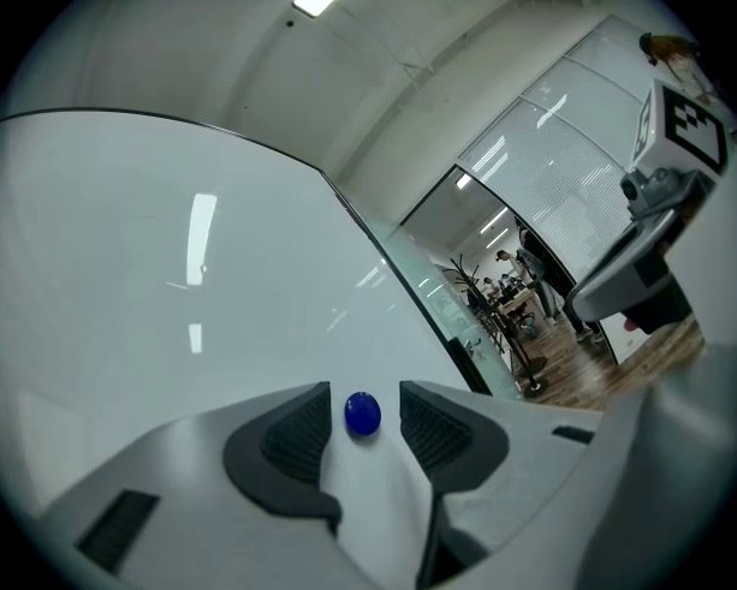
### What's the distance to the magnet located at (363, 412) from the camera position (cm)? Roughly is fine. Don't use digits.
eleven centimetres

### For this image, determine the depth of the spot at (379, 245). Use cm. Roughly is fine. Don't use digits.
thirty-five centimetres

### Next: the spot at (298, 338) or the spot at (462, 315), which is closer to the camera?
the spot at (298, 338)

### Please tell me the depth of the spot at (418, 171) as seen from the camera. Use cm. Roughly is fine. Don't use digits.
one hundred seventy-eight centimetres

